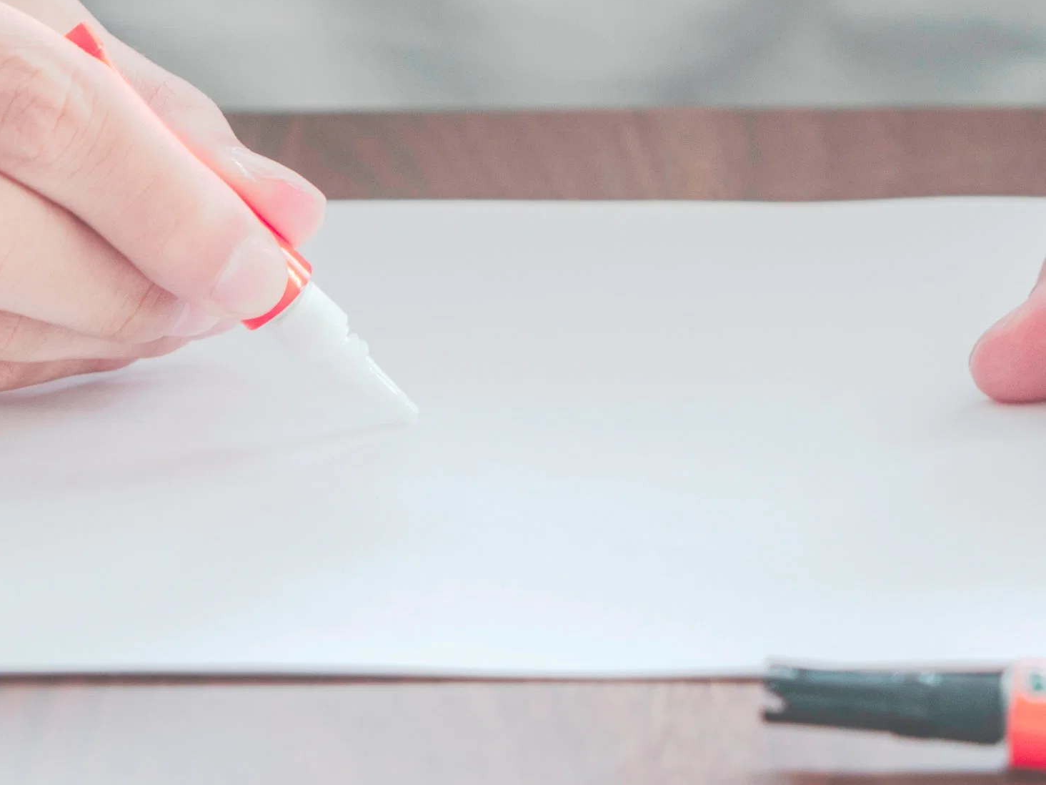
[request] Looking at this photo, what's the depth of the dark green object at (890, 703)?
A) 12.0 in
B) 5.9 in
[reply] A
[request] Looking at this picture, how long is the dark green object at (890, 703)?
A) 1.5 in
B) 0.4 in
C) 0.8 in
[reply] A
